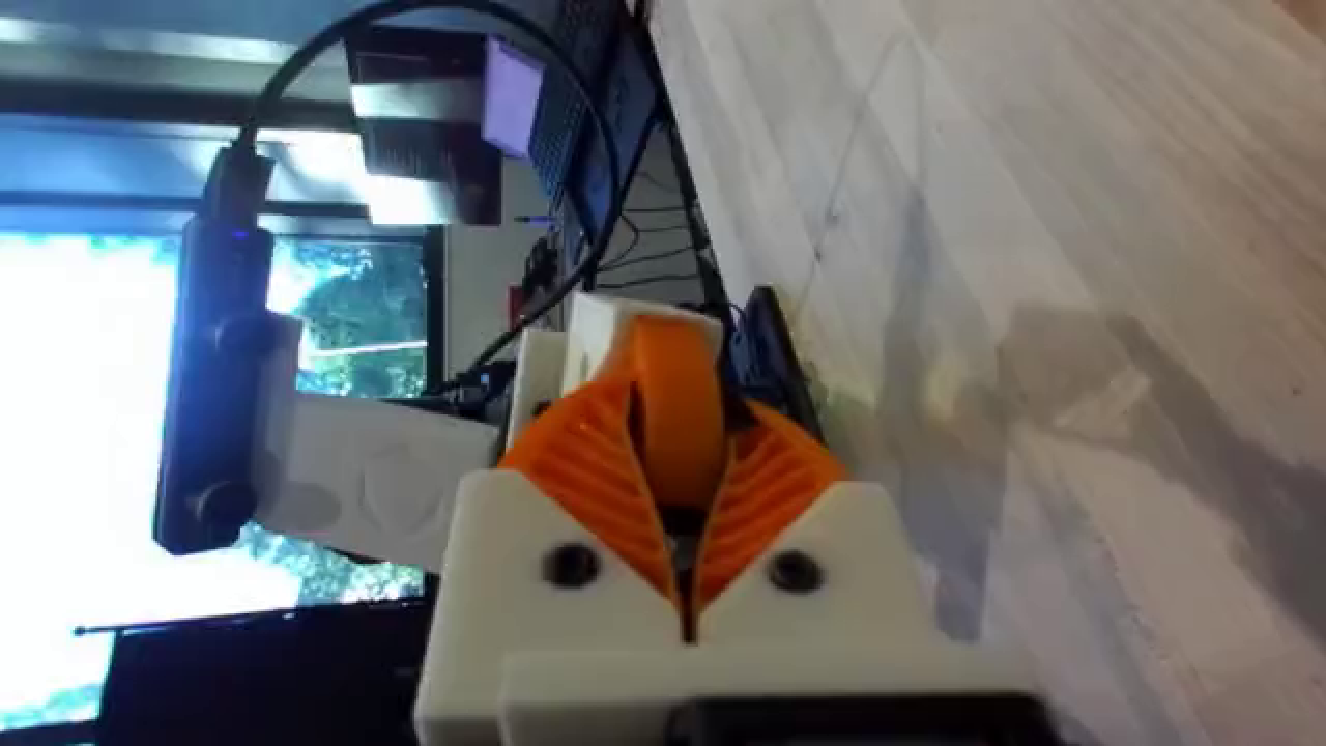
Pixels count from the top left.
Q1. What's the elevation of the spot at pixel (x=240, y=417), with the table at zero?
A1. It's 0.282 m up.

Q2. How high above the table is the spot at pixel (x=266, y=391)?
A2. It's 0.274 m up.

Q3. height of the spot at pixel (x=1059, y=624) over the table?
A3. Its height is 0.000 m.

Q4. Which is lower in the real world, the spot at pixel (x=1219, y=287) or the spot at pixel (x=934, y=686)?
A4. It's the spot at pixel (x=1219, y=287).

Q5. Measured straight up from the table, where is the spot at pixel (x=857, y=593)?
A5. It's 0.149 m up.

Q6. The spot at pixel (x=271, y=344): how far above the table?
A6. It's 0.272 m up.

